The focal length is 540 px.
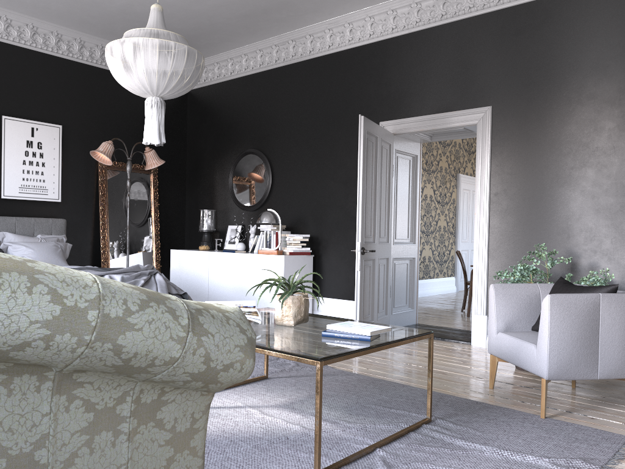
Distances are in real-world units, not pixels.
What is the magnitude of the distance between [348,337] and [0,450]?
6.67ft

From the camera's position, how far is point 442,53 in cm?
604

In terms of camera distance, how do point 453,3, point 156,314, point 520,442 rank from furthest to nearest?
point 453,3 → point 520,442 → point 156,314

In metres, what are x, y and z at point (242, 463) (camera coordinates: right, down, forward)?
(-0.34, 1.07, 2.67)

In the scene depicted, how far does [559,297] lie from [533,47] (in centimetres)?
311

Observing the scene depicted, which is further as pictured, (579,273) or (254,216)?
(254,216)

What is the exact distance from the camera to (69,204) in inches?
299

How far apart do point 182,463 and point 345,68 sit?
6.19 meters

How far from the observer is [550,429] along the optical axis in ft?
10.6

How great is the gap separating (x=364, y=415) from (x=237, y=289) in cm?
411

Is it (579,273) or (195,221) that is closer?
(579,273)

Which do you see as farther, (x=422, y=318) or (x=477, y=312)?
(x=422, y=318)

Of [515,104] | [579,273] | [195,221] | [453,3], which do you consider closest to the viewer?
[579,273]

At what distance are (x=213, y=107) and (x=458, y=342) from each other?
208 inches

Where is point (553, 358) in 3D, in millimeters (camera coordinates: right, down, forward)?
(1507, 710, 3387)

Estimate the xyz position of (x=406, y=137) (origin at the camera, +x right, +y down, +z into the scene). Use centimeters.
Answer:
(115, -132, 663)

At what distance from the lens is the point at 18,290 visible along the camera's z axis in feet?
3.20

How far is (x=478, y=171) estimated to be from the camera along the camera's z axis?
227 inches

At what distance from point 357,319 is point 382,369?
960mm

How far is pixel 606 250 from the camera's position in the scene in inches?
195

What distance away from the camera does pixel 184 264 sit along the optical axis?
8052 millimetres

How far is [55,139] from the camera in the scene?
24.2ft

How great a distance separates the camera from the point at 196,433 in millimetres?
1527
